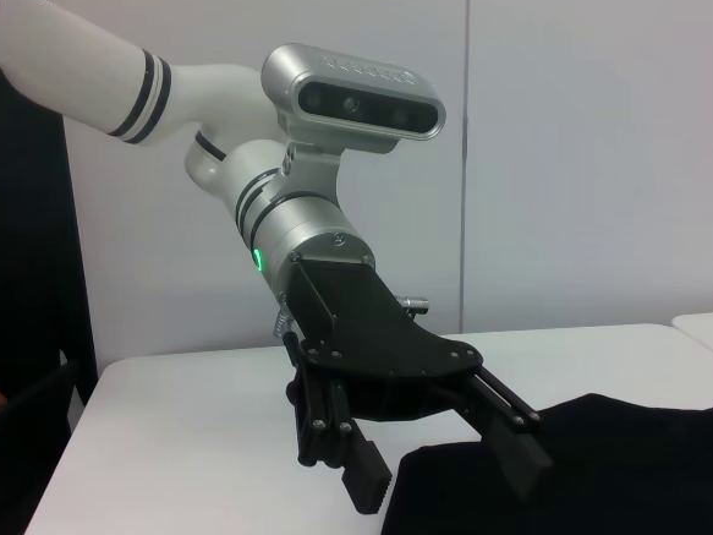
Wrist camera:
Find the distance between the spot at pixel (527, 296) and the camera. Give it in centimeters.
It's about 85.5 centimetres away.
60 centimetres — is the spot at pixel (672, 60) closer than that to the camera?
No
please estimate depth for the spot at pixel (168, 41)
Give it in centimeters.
Around 73.0 centimetres.
